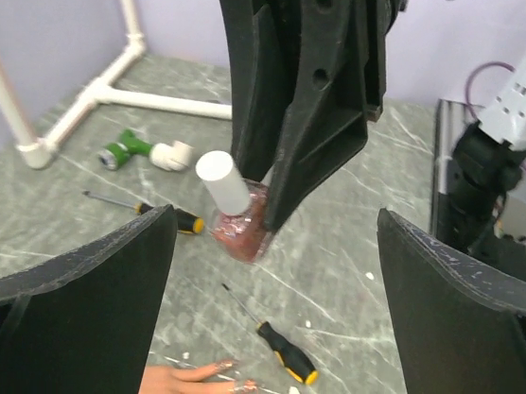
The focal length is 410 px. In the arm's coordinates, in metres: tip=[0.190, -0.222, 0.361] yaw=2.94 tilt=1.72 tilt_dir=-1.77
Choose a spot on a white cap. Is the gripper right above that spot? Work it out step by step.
White cap: at (218, 172)
Going straight down, the gripper lands: below the image
Offset right in the image ≈ -0.026 m
Offset up in the image ≈ 0.027 m
Image right, in the arm's axes = (cos(yaw), sin(yaw)) = (cos(2.94), sin(2.94)) = (-0.980, 0.200)
Image up, in the arm's axes = (-sin(yaw), cos(yaw)) = (-0.200, -0.980)
Move = offset right * image right + offset up * image up = -0.026 * (-0.980, 0.200) + 0.027 * (-0.200, -0.980) = (0.020, -0.032) m
New position = tip + move = (0.190, -0.222) + (0.020, -0.032) = (0.210, -0.254) m
Length of the move = sqrt(0.020^2 + (-0.032)^2) = 0.038 m
Lined up (within 0.02 m)? 0.038 >= 0.02, so no
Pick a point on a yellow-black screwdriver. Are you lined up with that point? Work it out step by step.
Yellow-black screwdriver: at (292, 358)
Going straight down, the gripper lands: below the image
Offset right in the image ≈ 0.011 m
Offset up in the image ≈ 0.088 m
Image right, in the arm's axes = (cos(yaw), sin(yaw)) = (cos(2.94), sin(2.94)) = (-0.980, 0.200)
Image up, in the arm's axes = (-sin(yaw), cos(yaw)) = (-0.200, -0.980)
Move = offset right * image right + offset up * image up = 0.011 * (-0.980, 0.200) + 0.088 * (-0.200, -0.980) = (-0.028, -0.084) m
New position = tip + move = (0.190, -0.222) + (-0.028, -0.084) = (0.162, -0.306) m
Length of the move = sqrt((-0.028)^2 + (-0.084)^2) = 0.089 m
Lined up (within 0.02 m)? 0.089 >= 0.02, so no
